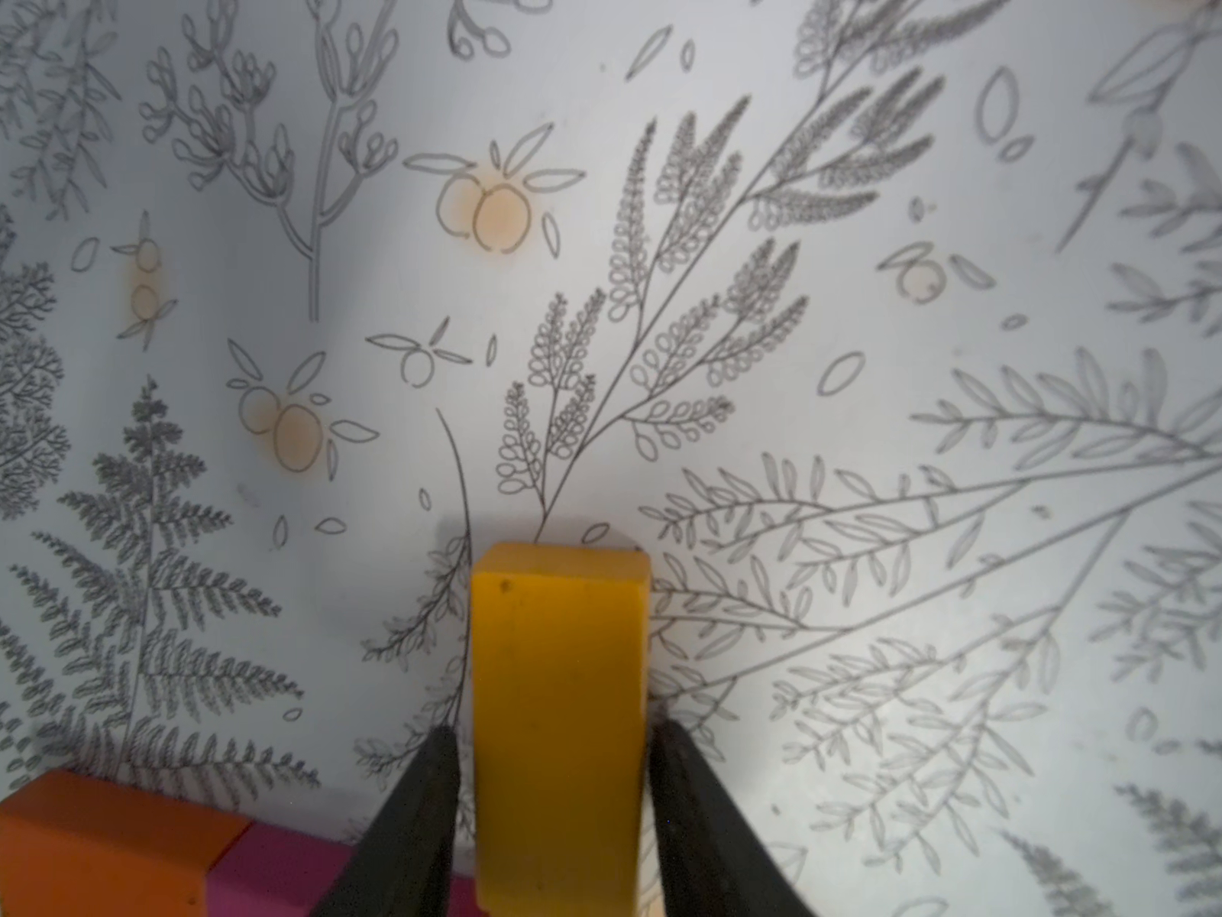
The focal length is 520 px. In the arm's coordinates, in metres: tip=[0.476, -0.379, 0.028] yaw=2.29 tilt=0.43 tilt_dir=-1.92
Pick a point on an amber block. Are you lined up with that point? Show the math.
Amber block: at (557, 714)
Where the gripper would land: (549, 747)
Error right in the picture ≈ 0.003 m
Error up in the picture ≈ 0.012 m
Picture right, in the arm's axes = (cos(yaw), sin(yaw)) = (cos(2.29), sin(2.29)) = (-0.659, 0.752)
Picture up, in the arm's axes = (-sin(yaw), cos(yaw)) = (-0.752, -0.659)
Move = error right × picture right + error up × picture up = 0.003 × (-0.659, 0.752) + 0.012 × (-0.752, -0.659) = (-0.011, -0.006) m
Target = tip + move = (0.476, -0.379) + (-0.011, -0.006) = (0.465, -0.385) m
Length of the move = √((-0.011)² + (-0.006)²) = 0.013 m
Lined up (within 0.02 m)? 0.013 < 0.02, so yes
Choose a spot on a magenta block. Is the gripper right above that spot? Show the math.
Magenta block: at (276, 868)
Where the gripper would land: (549, 747)
Error right in the picture ≈ -0.061 m
Error up in the picture ≈ -0.033 m
Picture right, in the arm's axes = (cos(yaw), sin(yaw)) = (cos(2.29), sin(2.29)) = (-0.659, 0.752)
Picture up, in the arm's axes = (-sin(yaw), cos(yaw)) = (-0.752, -0.659)
Move = error right × picture right + error up × picture up = -0.061 × (-0.659, 0.752) + (-0.033) × (-0.752, -0.659) = (0.065, -0.024) m
Target = tip + move = (0.476, -0.379) + (0.065, -0.024) = (0.541, -0.403) m
Length of the move = √(0.065² + (-0.024)²) = 0.069 m
Lined up (within 0.02 m)? 0.069 ≥ 0.02, so no
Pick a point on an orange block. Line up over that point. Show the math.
Orange block: at (102, 841)
Where the gripper would land: (549, 747)
Error right in the picture ≈ -0.101 m
Error up in the picture ≈ -0.030 m
Picture right, in the arm's axes = (cos(yaw), sin(yaw)) = (cos(2.29), sin(2.29)) = (-0.659, 0.752)
Picture up, in the arm's axes = (-sin(yaw), cos(yaw)) = (-0.752, -0.659)
Move = error right × picture right + error up × picture up = -0.101 × (-0.659, 0.752) + (-0.030) × (-0.752, -0.659) = (0.089, -0.056) m
Target = tip + move = (0.476, -0.379) + (0.089, -0.056) = (0.565, -0.435) m
Length of the move = √(0.089² + (-0.056)²) = 0.105 m
Lined up before moving (within 0.02 m)? 0.105 ≥ 0.02, so no
